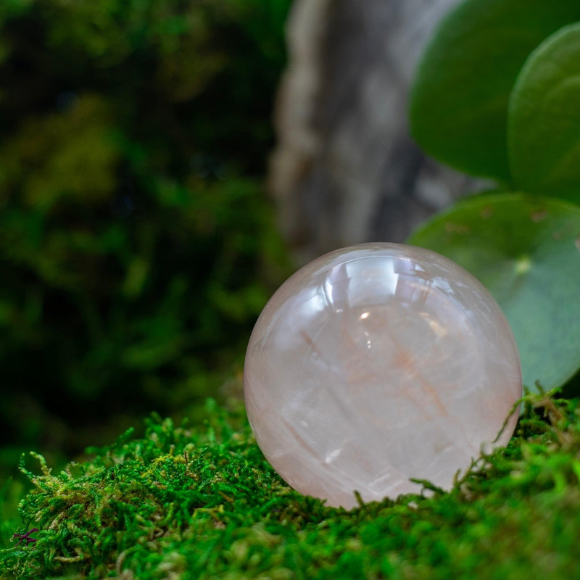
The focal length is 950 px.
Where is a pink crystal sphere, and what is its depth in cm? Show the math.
Location: (378, 374)
Edge pixels: (250, 420), (509, 326)
Size in pixels = sqrt((509 - 250)^2 + (420 - 326)^2) = 276 px
Actual size ≈ 5.0 cm
Distance = focal length * actual size / size in pixels = 950 * 5.0 / 276 = 17.2 cm
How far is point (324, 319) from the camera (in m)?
0.172
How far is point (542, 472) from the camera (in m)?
0.150
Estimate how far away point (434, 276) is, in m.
0.176
